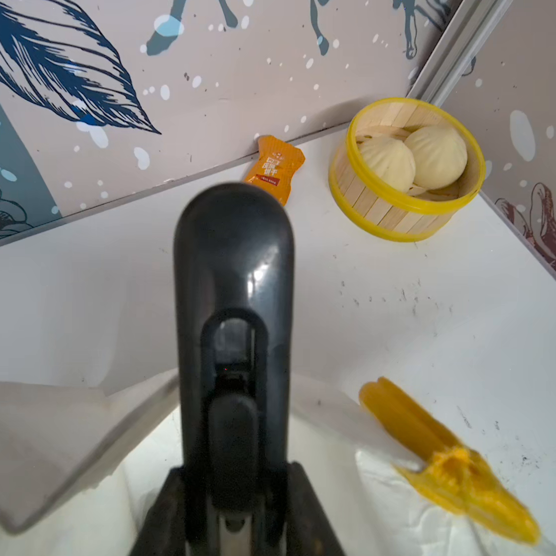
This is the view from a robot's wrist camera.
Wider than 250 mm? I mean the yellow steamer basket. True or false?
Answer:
False
